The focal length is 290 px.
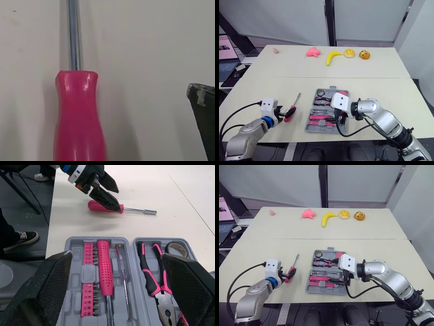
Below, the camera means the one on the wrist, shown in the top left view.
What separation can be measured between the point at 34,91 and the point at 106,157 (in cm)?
4.3

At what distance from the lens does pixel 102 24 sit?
0.149m

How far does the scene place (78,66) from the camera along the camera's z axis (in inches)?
5.26

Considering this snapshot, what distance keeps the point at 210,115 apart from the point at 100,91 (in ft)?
0.177

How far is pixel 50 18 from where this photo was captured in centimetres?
14.5

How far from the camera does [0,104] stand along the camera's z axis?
124 mm

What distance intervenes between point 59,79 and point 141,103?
39 mm

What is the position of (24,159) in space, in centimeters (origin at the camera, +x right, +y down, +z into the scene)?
(-3.4, 3.2, 11.8)

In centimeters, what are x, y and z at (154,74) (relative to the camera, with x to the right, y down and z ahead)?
(2.1, -0.3, 14.3)

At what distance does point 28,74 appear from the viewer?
132 millimetres

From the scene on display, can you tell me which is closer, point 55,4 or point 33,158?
point 33,158

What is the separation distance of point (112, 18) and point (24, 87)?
0.057 metres

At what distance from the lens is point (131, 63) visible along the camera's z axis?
0.143 meters

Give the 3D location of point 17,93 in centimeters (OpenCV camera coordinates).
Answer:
(-4.0, 0.6, 12.7)

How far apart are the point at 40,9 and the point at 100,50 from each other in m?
0.037

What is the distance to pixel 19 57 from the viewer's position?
0.440 feet

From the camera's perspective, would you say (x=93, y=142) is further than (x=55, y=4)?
No

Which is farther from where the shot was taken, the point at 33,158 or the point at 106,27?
the point at 106,27

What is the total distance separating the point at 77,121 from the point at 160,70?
5.1cm

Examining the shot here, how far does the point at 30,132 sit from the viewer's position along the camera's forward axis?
122 millimetres

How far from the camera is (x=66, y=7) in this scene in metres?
0.149
